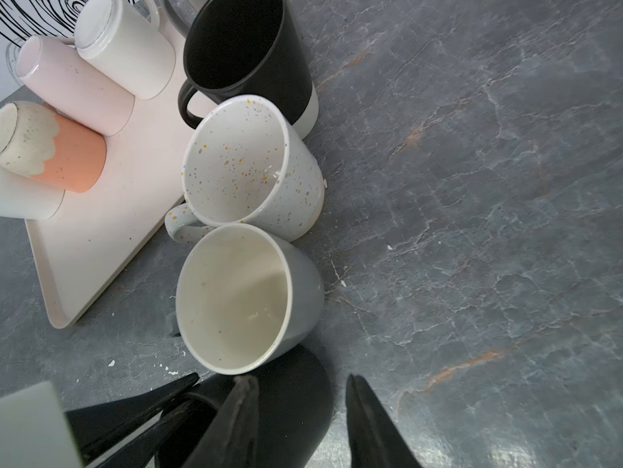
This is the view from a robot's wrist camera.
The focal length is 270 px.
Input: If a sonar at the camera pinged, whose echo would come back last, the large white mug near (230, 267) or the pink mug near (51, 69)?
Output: the pink mug
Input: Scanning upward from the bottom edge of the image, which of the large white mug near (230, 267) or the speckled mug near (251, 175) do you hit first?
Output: the large white mug
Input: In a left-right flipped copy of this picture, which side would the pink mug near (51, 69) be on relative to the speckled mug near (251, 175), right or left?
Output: right
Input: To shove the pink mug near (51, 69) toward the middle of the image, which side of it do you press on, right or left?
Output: left
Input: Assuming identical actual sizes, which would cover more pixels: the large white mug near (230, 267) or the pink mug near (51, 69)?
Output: the large white mug
